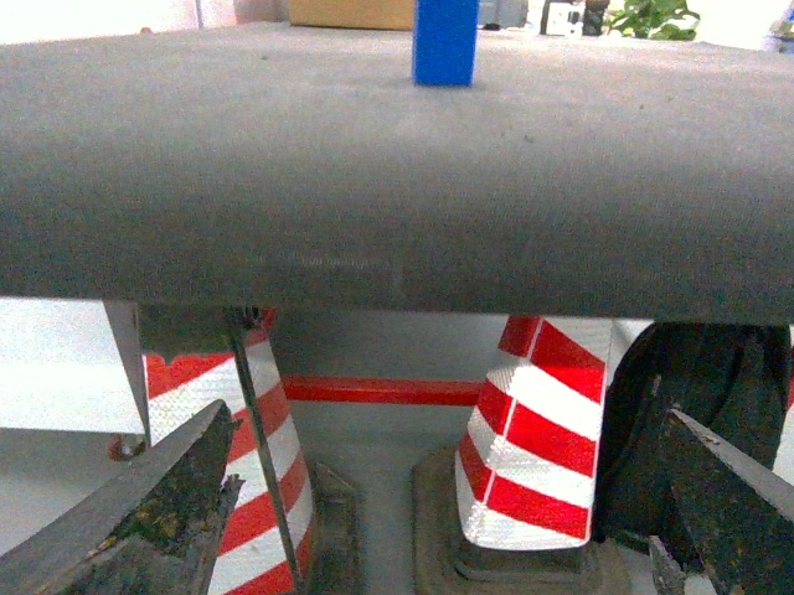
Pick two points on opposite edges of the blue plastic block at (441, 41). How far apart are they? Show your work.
True span ~ 4.7 cm
Opposite edges: (413, 40), (476, 44)
Apparent span = sqrt((476 - 413)**2 + (44 - 40)**2) = 63 px
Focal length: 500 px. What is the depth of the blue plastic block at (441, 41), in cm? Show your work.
Distance = focal length * true span / apparent span = 500 * 4.7 / 63 = 37.3 cm
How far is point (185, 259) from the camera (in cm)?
24.1
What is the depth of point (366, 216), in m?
0.232
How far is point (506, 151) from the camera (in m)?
0.241
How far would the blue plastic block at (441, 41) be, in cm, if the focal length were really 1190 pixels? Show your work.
Distance = focal length * true span / apparent span = 1190 * 4.7 / 63 = 88.8 cm
